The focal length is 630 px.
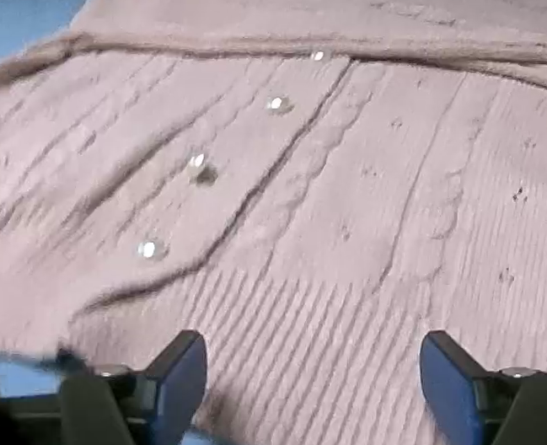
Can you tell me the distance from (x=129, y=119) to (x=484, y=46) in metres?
0.210

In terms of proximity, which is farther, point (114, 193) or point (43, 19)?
point (43, 19)

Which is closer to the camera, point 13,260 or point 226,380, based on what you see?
point 226,380

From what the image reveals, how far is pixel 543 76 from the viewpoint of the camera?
0.336 metres

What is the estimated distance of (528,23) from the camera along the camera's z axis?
37.7cm

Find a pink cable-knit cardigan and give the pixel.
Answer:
(370, 197)

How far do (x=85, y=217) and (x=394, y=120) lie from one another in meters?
0.163

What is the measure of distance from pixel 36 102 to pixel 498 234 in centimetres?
26.9

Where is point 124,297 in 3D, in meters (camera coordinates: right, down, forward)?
(-0.055, 0.028, 0.225)

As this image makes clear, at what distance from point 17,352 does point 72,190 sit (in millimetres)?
94

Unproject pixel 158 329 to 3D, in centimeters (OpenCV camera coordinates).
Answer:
(-4.0, 3.7, 21.2)

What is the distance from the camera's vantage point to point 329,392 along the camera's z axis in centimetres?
18.9

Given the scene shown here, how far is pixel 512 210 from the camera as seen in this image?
0.815 feet

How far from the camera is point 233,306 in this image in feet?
0.718

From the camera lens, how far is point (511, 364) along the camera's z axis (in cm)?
18.8

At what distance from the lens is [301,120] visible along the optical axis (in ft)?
1.047

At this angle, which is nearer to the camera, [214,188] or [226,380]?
[226,380]

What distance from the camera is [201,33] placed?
1.335 feet
